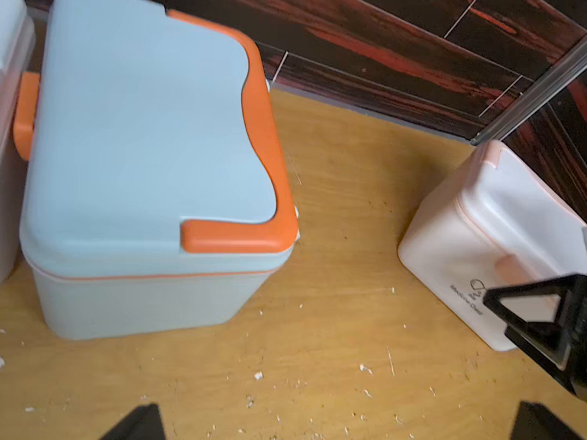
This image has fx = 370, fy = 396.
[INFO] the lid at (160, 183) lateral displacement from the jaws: left: 10 cm
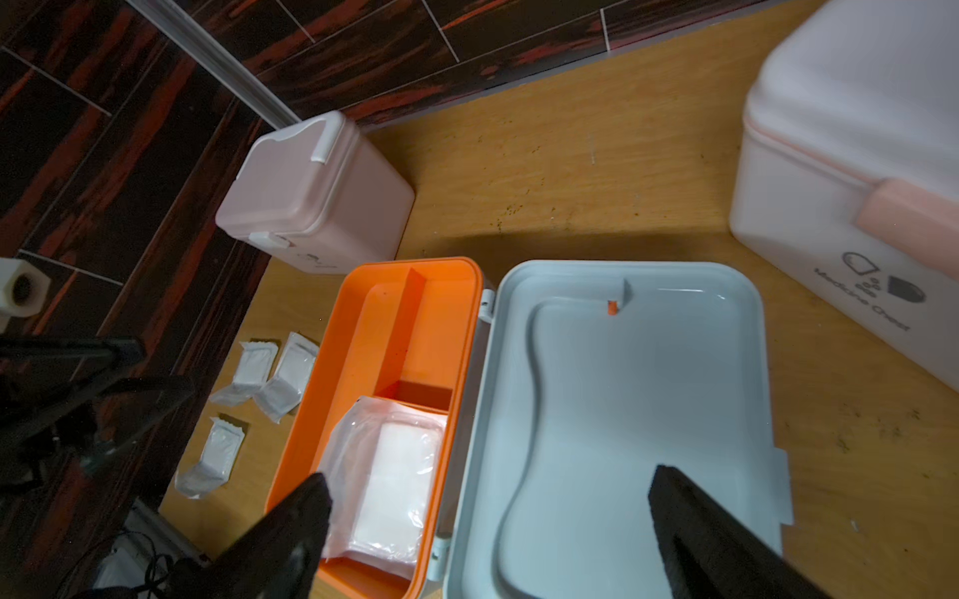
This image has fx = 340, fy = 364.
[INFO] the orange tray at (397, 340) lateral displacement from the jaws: left: 8 cm
